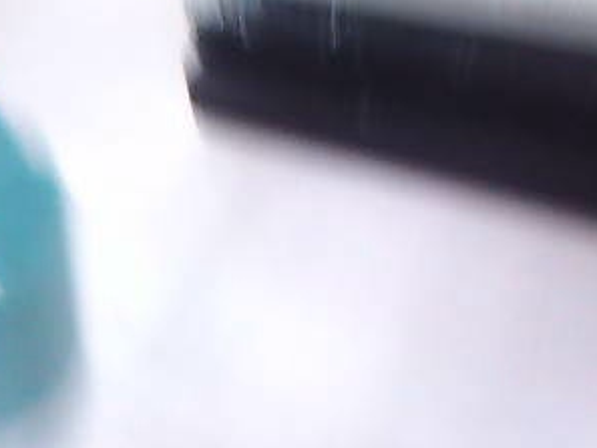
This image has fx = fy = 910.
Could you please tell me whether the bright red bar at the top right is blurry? It's blurry, but it's black, not red.
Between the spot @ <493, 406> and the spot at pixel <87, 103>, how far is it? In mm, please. 199
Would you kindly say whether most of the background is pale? Yes, it's mostly pale.
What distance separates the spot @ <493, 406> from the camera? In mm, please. 248
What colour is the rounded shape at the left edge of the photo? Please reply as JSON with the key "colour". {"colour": "teal"}
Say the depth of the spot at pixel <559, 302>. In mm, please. 263
